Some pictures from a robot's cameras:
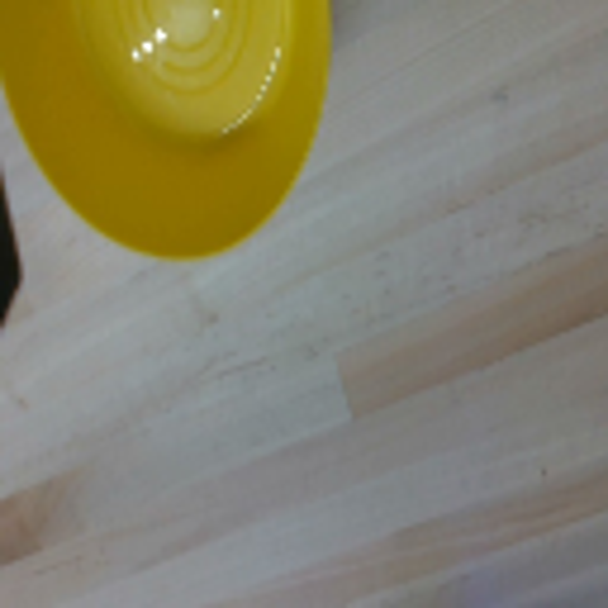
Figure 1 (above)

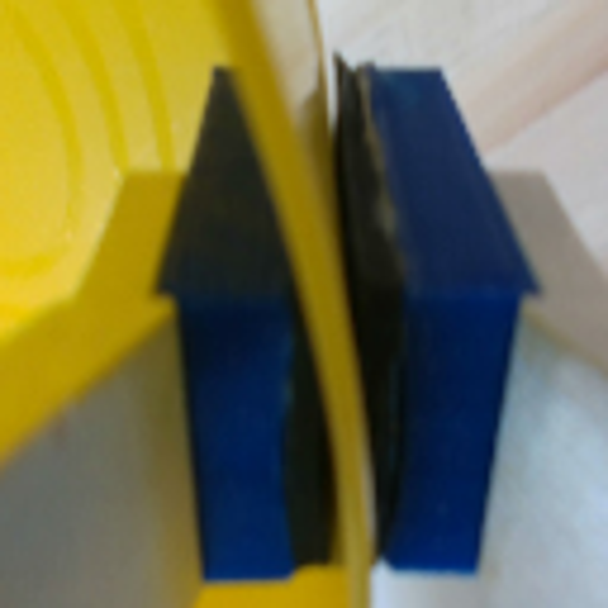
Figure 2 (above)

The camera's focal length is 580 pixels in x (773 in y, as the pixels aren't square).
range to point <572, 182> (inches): 11.4
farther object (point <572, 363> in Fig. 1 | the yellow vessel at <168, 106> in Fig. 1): point <572, 363> in Fig. 1
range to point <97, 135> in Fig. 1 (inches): 9.5
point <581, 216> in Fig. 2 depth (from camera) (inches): 11.7
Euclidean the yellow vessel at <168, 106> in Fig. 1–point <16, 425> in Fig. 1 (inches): 6.5
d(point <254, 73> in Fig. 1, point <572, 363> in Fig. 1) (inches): 7.7
